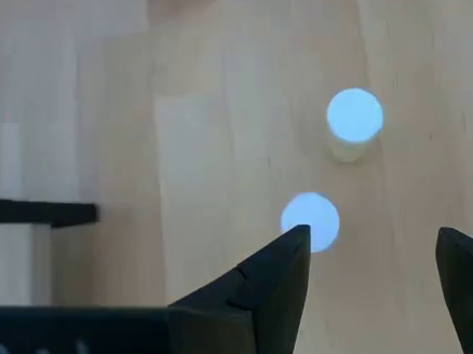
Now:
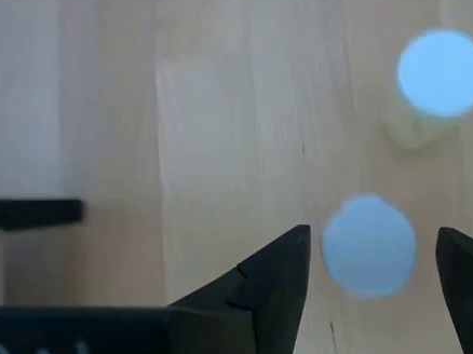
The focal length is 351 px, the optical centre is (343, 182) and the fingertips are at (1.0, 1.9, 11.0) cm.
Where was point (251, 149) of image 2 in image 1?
[229, 163]
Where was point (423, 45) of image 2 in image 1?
[341, 99]
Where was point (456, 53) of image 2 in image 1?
[361, 104]
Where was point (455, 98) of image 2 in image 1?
[361, 132]
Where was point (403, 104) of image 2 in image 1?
[331, 134]
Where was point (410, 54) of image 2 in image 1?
[334, 105]
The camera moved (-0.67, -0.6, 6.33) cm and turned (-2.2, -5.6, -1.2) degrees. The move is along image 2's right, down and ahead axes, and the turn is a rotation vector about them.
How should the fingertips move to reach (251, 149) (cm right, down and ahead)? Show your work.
In image 1: (229, 163)
Lens distortion: small
Without the rotation = (229, 163) rotated by (2.2, 5.6, 1.2) degrees = (266, 148)
Shift in x = 266 - 251 = 15 px
Pixels from centre = 266 - 343 = -77 px
Depth = (focal length * move right - pixels from centre * move ahead) / shift = (351 * (-0.67) - (-77) * 6.33) / 15 = (-235.17 - (-487.41)) / 15 = 252.24 / 15 = 16.8 cm
Right of the camera = (x - centre x) * depth / focal length = (251 - 343) * 16.8 / 351 = -4.4 cm
Down from the camera = (y - centre y) * depth / focal length = (149 - 182) * 16.8 / 351 = -1.6 cm
Offset = (right, down, depth) - fingertips = (-4.4, -1.6, 16.8) - (1.0, 1.9, 11.0) = (-5.4, -3.5, 5.8) cm
Would the fingertips close on that exact spot? no
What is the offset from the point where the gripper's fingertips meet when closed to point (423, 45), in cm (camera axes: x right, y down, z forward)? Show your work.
In image 1: (341, 99)
Lens distortion: small
Without the rotation = (341, 99) rotated by (2.2, 5.6, 1.2) degrees = (377, 85)
Shift in x = 377 - 423 = -46 px
Pixels from centre = 377 - 343 = 34 px
Depth = (focal length * move right - pixels from centre * move ahead) / shift = (351 * (-0.67) - 34 * 6.33) / (-46) = (-235.17 - 215.22) / (-46) = -450.39 / (-46) = 9.8 cm
Right of the camera = (x - centre x) * depth / focal length = (423 - 343) * 9.8 / 351 = 2.2 cm
Down from the camera = (y - centre y) * depth / focal length = (45 - 182) * 9.8 / 351 = -3.8 cm
Offset = (right, down, depth) - fingertips = (2.2, -3.8, 9.8) - (1.0, 1.9, 11.0) = (1.2, -5.7, -1.2) cm
Would the fingertips close on that exact spot? no
